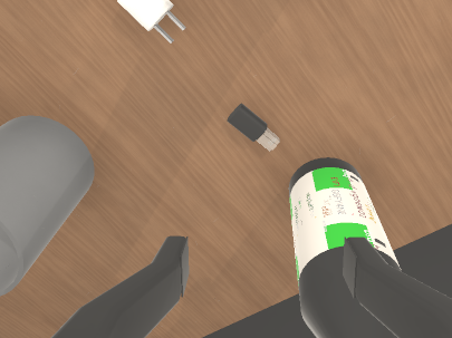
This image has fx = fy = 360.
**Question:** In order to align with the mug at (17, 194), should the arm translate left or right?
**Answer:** Left.

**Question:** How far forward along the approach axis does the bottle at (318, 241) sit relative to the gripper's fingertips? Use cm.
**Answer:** Around 4.5cm.

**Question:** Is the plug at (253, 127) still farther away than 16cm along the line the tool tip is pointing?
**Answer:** No.

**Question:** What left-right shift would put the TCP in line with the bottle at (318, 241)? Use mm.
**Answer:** Right by 34mm.

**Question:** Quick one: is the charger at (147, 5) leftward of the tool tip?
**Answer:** Yes.

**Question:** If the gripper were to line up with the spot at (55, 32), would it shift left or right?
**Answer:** Left.

